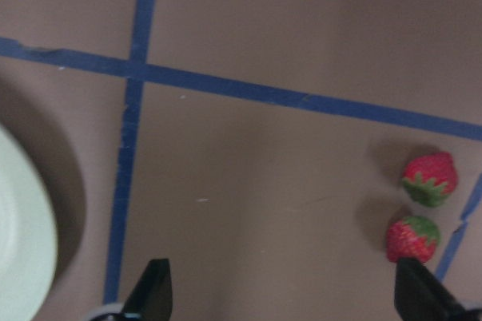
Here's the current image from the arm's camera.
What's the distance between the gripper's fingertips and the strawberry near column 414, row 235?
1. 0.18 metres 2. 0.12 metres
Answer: 2.
